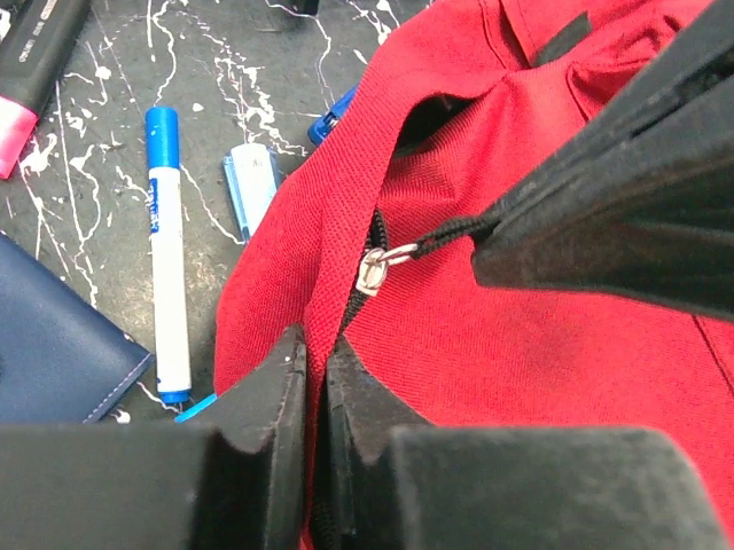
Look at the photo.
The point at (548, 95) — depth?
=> 19.9 cm.
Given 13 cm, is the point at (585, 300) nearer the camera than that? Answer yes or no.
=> No.
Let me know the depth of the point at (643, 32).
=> 21.2 cm.
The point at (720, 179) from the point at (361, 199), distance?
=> 7.4 cm.
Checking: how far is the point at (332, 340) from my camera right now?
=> 11.8 cm.
